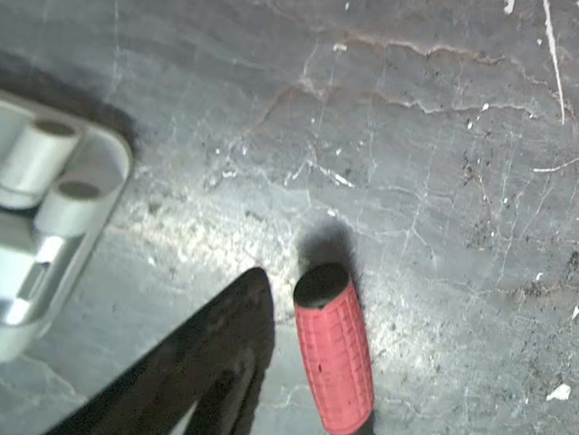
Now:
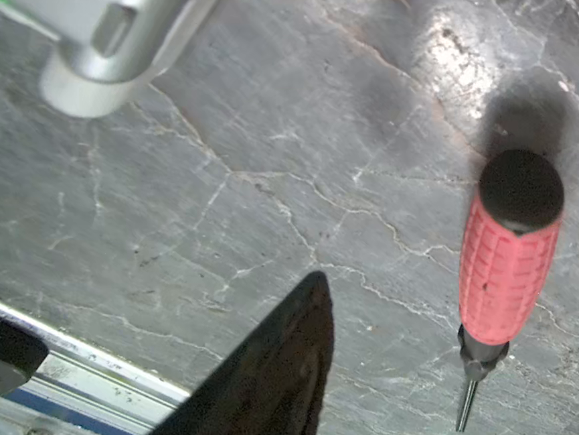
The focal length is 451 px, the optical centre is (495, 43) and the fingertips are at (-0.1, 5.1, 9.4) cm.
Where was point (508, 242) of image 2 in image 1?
[318, 317]
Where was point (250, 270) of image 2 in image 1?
out of view
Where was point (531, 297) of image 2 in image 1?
[358, 364]
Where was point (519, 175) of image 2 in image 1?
[315, 275]
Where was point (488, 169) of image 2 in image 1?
[297, 286]
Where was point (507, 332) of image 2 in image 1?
[356, 408]
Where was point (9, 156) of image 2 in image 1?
out of view
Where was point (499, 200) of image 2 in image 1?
[304, 294]
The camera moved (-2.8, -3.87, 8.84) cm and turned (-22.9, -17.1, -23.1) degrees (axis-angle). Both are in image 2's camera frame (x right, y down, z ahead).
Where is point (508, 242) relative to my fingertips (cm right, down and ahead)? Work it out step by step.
In image 1: (318, 317)
Lens distortion: small
With the camera's turn undone = (318, 317) rotated by (22.9, 17.1, 23.1) degrees = (428, 53)
Disparity in y = 53 - 242 = -189 px
Pixels from centre = 53 - 43 = 10 px
Depth = (focal length * move down - pixels from centre * move ahead) / disparity = (451 * (-3.87) - 10 * 8.84) / (-189) = (-1745.37 - 88.4) / (-189) = -1833.77 / (-189) = 9.7 cm
Right of the camera ~ 0.3 cm
Down from the camera ~ 4.0 cm
Offset = (right, down, depth) - fingertips = (0.3, 4.0, 9.7) - (-0.1, 5.1, 9.4) = (0.4, -1.1, 0.3) cm
Is that point where the fingertips would close? maybe
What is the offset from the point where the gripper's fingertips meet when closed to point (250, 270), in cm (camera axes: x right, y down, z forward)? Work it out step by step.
In image 1: out of view, so can't triangulate
Estimated depth ~ 14.2 cm
Right of the camera ~ -7.8 cm
Down from the camera ~ 6.7 cm
Offset = (right, down, depth) - fingertips = (-7.8, 6.7, 14.2) - (-0.1, 5.1, 9.4) = (-7.7, 1.6, 4.8) cm
Is that point where the fingertips would close? no
